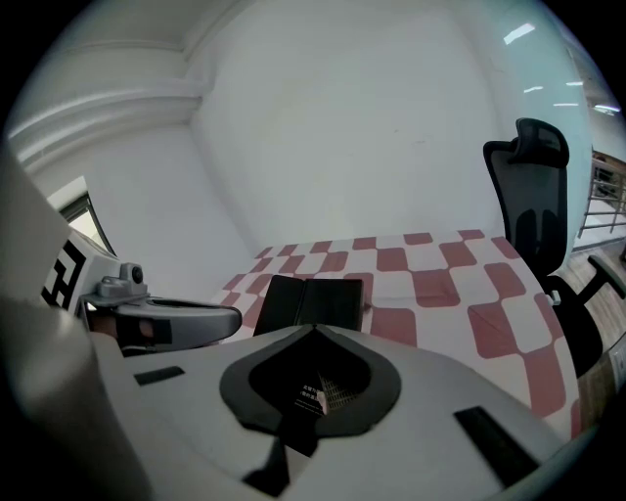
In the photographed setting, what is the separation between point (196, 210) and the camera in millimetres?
1096

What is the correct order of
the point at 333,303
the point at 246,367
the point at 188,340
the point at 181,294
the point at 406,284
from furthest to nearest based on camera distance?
1. the point at 181,294
2. the point at 406,284
3. the point at 333,303
4. the point at 188,340
5. the point at 246,367

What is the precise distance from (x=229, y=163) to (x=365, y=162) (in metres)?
1.078

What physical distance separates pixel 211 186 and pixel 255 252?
832 mm

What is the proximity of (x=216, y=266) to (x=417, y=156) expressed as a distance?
5.718ft

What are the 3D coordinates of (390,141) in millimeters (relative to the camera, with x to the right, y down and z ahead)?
(405, -580, 631)

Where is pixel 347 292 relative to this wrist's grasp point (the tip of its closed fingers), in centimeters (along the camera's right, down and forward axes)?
(4.2, -0.9, 4.4)

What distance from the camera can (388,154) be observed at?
67.2 cm

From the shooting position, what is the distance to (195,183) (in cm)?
107.4

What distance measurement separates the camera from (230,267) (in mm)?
1381

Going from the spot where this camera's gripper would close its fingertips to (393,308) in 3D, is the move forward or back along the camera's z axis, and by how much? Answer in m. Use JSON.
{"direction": "forward", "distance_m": 0.102}

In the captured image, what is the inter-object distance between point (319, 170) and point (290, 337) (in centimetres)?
95.3

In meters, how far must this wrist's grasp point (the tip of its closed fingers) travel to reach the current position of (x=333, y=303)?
0.051

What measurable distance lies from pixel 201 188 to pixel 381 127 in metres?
1.515

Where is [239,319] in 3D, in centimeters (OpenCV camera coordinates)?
(-6.7, 6.2, 11.5)

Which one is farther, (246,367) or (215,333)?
(215,333)

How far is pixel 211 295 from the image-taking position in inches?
46.32

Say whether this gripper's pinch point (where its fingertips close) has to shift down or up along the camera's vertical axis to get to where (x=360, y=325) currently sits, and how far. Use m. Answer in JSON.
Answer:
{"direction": "down", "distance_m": 0.022}

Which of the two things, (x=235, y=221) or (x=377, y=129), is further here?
(x=235, y=221)

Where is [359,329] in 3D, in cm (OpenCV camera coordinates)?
(4.4, 7.8, 13.2)

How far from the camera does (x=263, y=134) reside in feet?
2.703

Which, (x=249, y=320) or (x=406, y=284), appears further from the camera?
(x=249, y=320)

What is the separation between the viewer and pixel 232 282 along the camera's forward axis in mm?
468

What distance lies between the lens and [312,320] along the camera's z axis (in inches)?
5.86

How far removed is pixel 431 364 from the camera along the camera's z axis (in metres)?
0.041

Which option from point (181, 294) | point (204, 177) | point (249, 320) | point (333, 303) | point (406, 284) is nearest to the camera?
point (333, 303)

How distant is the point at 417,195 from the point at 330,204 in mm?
545
